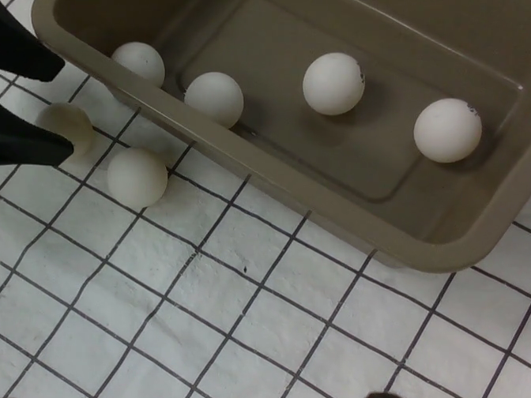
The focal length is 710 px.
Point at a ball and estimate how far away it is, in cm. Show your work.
Pixel: (332, 80)
Opposite edges: (305, 97), (361, 71)
Apparent size = √((361 − 305)² + (97 − 71)²) = 62 px
Physical size ≈ 3.9 cm
Depth = focal length × physical size ÷ apparent size = 710 × 3.9 ÷ 62 = 44.7 cm
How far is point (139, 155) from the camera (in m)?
0.462
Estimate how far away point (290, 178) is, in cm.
38.3
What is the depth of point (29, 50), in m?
0.460
